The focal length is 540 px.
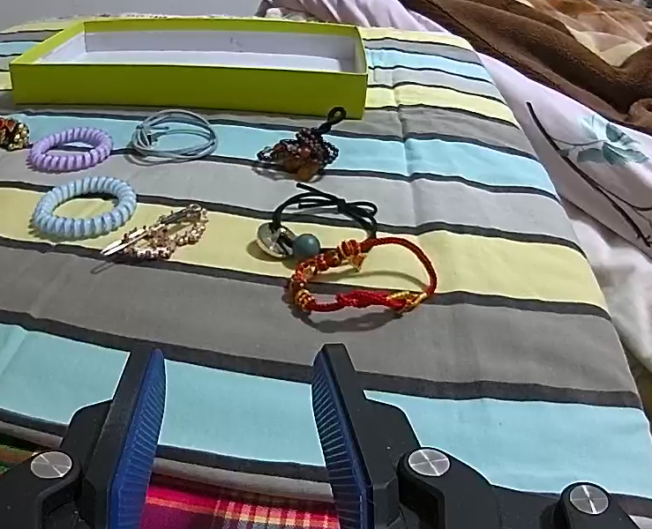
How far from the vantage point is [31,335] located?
0.623 feet

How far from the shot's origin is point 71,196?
10.65 inches

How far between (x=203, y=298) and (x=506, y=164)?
224 mm

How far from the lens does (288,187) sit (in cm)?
30.0

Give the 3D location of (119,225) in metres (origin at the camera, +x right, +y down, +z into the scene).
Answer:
(-0.101, -0.019, 0.253)

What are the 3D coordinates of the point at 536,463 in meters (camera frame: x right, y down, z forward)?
(0.075, 0.069, 0.170)

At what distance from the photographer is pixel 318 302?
0.723 ft

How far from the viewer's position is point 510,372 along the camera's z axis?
20.3cm

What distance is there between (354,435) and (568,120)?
0.537m

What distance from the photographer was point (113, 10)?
129.1cm

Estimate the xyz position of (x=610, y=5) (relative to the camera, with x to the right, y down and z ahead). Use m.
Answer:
(0.719, -0.597, 1.081)

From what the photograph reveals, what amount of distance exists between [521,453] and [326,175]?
0.642 ft

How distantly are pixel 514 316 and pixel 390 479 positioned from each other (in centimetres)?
16.5

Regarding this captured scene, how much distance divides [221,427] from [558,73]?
2.388 feet

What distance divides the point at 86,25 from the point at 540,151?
19.29 inches

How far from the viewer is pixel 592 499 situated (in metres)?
0.073

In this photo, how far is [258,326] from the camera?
21.2 cm

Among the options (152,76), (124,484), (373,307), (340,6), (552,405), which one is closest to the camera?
(124,484)

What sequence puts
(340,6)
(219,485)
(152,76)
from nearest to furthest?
(219,485), (152,76), (340,6)

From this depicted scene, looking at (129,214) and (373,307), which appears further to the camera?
(129,214)

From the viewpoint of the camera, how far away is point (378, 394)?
0.628 feet

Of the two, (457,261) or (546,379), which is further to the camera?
(457,261)
